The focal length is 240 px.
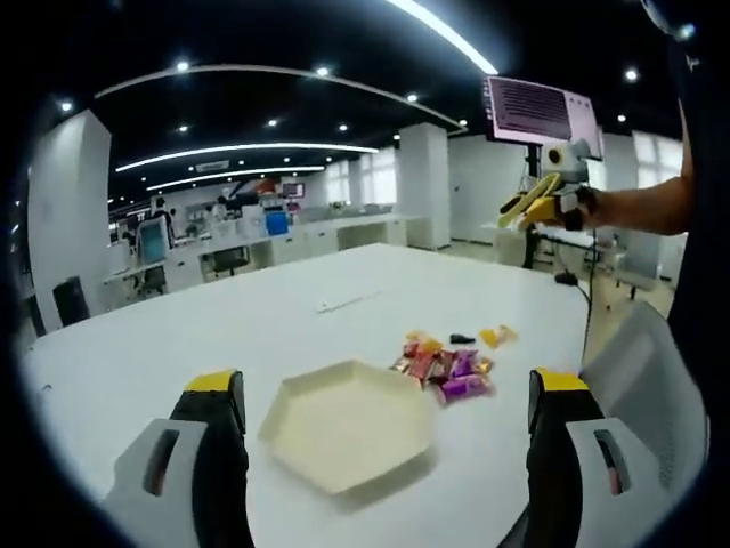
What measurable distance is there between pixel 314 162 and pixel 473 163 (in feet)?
14.14

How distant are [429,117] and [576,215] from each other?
4957mm

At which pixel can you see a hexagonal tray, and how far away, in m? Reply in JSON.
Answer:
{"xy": [346, 424], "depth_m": 0.267}

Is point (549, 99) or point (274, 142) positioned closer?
point (549, 99)

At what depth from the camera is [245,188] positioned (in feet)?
18.48

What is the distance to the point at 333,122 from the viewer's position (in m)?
4.29

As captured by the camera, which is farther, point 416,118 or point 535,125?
point 416,118

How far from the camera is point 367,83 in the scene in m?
2.77

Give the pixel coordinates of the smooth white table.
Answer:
(171, 354)

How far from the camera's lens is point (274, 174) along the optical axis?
591.2cm

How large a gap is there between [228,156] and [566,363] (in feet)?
22.58

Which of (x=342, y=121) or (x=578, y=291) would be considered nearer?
(x=578, y=291)

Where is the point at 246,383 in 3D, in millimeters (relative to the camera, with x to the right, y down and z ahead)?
(-231, 190, 333)

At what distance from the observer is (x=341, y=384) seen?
1.121 feet

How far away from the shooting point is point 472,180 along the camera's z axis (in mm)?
4782

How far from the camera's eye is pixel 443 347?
43.6 cm

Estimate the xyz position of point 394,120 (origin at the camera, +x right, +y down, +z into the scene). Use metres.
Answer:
(0.257, -3.189, 4.368)

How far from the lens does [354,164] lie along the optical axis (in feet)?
20.15

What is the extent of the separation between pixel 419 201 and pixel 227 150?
4686 mm
